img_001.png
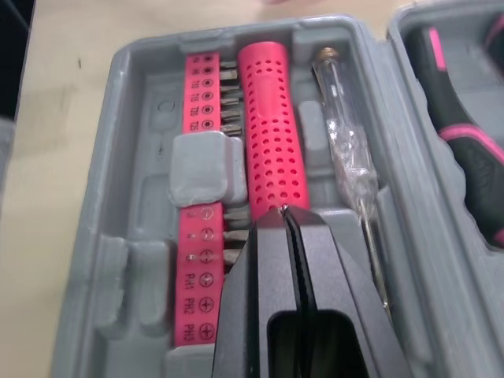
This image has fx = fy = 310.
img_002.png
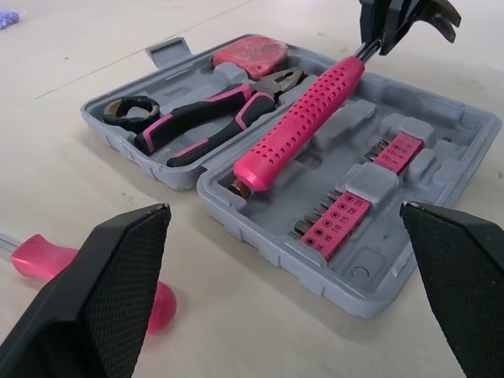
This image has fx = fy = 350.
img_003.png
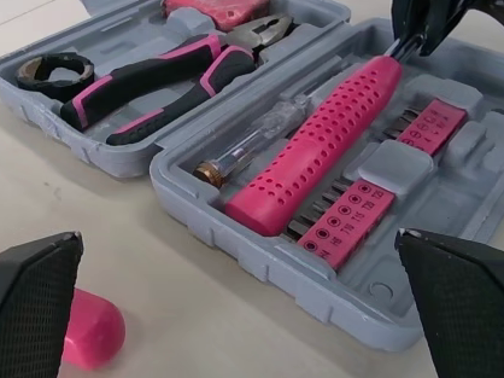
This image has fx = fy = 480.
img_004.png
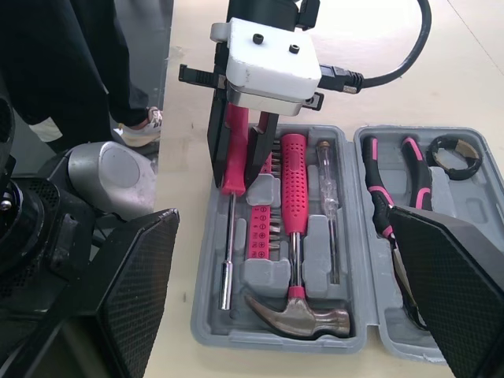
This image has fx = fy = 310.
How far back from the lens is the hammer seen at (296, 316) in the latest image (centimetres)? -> 21.1 cm.
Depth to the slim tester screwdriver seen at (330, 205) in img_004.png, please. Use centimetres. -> 25.4 cm.
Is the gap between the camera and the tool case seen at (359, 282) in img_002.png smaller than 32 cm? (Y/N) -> Y.
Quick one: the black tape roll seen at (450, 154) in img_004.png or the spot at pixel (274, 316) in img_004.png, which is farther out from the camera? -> The black tape roll seen at (450, 154) in img_004.png.
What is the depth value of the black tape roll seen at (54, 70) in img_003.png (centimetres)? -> 26.5 cm.
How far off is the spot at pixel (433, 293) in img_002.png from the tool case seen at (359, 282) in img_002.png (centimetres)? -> 8.4 cm.
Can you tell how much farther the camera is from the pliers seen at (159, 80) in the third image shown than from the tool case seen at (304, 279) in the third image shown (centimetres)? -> 9.8 cm.
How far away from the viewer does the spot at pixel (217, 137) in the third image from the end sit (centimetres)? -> 23.5 cm.
